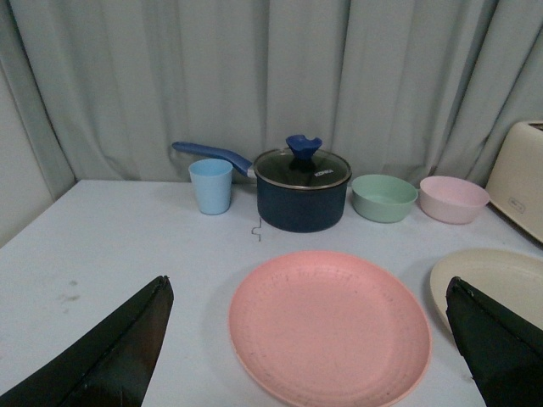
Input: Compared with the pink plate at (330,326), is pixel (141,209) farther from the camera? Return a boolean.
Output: true
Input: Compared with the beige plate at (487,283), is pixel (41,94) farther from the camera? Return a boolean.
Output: true
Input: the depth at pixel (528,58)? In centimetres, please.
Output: In camera coordinates, pixel (528,58) has a depth of 56 cm.
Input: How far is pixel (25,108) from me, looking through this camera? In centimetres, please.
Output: Relative to the camera, pixel (25,108) sits at a depth of 57 cm.
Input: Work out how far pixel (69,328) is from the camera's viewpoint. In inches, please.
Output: The z-distance from the camera to pixel (69,328) is 16 in.
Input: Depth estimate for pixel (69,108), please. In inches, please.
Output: The camera sees pixel (69,108) at a depth of 24 in.
